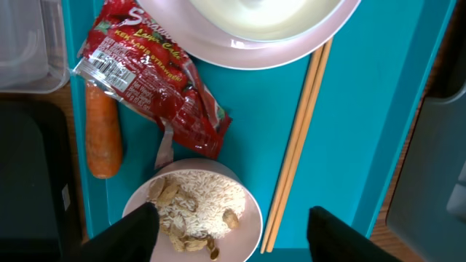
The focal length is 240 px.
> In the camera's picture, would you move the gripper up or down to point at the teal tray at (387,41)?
up
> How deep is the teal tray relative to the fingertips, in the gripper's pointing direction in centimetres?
15.1 centimeters
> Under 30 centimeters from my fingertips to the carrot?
yes
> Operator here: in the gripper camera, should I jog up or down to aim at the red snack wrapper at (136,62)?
up
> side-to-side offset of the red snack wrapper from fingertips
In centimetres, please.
left by 7.5 centimeters
